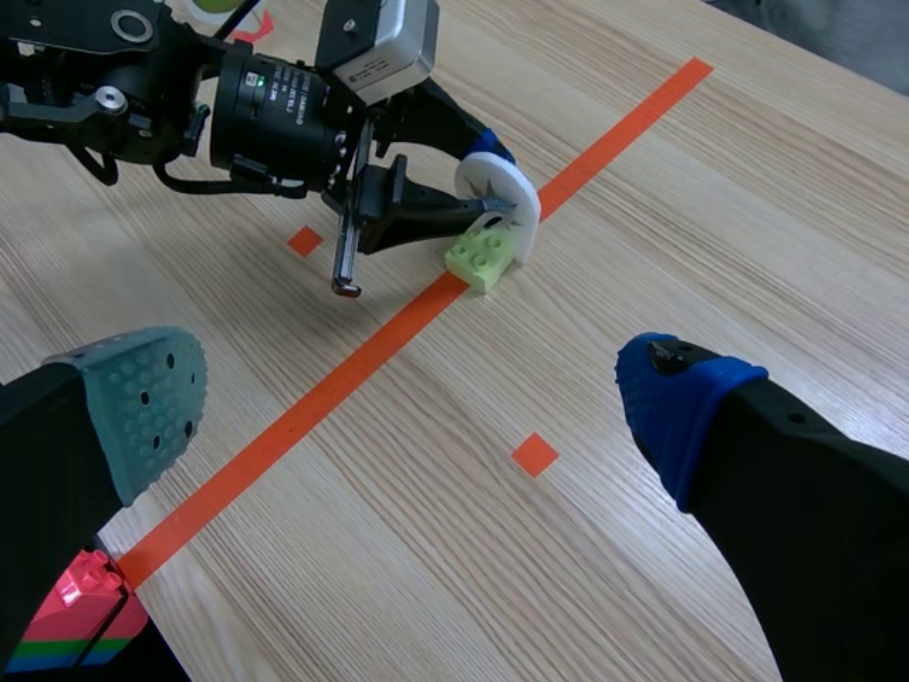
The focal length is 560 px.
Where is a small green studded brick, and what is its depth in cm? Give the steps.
Pixel: (477, 259)
Opposite edges: (462, 279), (500, 227)
Size in the image = sqrt((500 - 462)^2 + (279 - 227)^2) = 64 px
Actual size ≈ 4.0 cm
Depth = focal length * actual size / size in the image = 560 * 4.0 / 64 = 35.0 cm
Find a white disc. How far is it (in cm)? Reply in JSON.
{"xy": [485, 174], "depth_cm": 31.2}
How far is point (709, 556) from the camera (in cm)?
28.8
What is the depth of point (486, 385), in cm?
33.8
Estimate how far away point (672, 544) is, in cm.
29.2
